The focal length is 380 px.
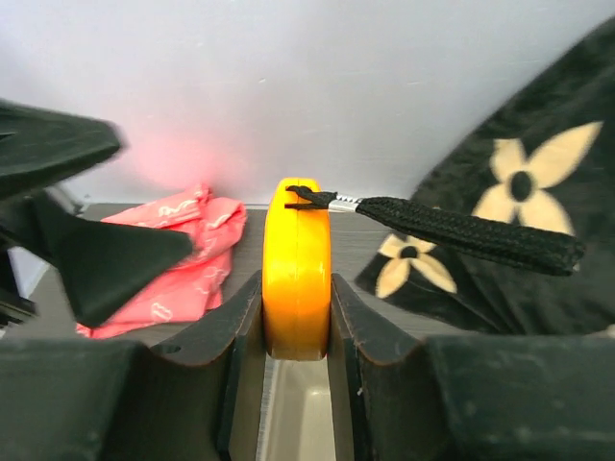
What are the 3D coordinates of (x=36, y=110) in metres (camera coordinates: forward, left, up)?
(0.140, 0.100, 0.047)

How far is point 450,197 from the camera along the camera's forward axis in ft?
1.625

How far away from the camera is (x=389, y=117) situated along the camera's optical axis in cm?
51.0

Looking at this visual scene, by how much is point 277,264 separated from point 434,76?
1.414ft

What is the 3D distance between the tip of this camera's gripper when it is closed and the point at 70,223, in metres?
0.164

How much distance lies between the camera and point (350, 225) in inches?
24.63

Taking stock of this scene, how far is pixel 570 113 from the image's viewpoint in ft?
1.196

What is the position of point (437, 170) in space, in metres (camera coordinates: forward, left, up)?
(0.500, -0.180, 0.085)

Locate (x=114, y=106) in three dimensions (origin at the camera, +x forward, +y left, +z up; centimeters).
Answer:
(57.6, 28.8, 19.8)

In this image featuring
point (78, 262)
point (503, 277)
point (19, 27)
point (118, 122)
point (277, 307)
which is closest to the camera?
point (277, 307)

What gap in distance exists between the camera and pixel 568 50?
1.257ft

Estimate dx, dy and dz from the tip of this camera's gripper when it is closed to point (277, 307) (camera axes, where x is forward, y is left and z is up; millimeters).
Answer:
(-37, 5, -4)

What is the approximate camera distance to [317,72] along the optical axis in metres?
0.478

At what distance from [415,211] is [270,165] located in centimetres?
53.7

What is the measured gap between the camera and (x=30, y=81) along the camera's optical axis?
0.567 metres

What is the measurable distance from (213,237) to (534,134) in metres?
0.433

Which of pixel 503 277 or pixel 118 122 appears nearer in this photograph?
pixel 503 277

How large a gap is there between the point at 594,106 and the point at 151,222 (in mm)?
547

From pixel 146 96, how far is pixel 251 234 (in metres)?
0.267

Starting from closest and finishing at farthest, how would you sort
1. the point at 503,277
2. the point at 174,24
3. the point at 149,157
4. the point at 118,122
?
the point at 503,277 < the point at 174,24 < the point at 118,122 < the point at 149,157

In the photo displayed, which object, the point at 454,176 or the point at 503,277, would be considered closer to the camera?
the point at 503,277

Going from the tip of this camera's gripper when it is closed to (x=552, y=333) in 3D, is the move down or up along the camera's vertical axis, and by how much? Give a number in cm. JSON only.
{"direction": "down", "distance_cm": 8.9}

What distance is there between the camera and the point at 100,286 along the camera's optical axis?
210mm

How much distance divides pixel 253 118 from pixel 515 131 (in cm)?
34.2

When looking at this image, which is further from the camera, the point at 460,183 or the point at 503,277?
the point at 460,183

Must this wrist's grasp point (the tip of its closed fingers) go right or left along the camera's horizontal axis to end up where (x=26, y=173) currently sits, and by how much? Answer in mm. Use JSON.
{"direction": "left", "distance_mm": 89}

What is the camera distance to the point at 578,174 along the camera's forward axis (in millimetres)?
348
